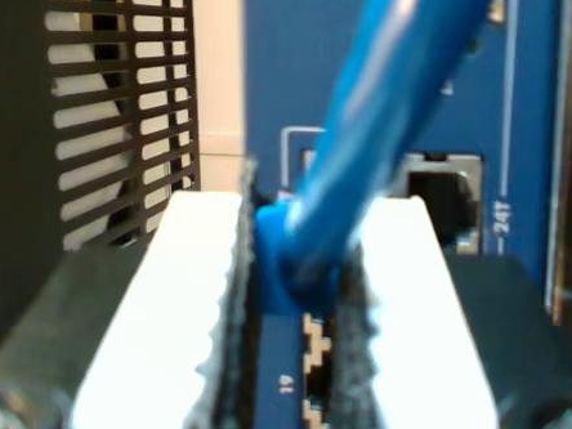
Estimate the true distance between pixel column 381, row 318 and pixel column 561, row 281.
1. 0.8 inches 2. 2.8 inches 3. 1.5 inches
3
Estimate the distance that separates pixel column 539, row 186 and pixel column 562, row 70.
0.6 inches
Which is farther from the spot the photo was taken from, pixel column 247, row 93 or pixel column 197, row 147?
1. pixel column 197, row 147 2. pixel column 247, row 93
1
